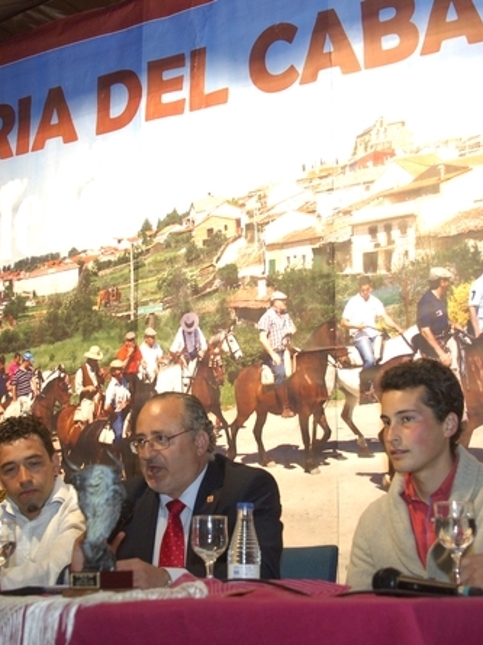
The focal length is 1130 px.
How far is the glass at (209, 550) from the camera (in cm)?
230.0
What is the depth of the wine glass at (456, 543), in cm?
202.0
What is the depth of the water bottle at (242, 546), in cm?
225.0
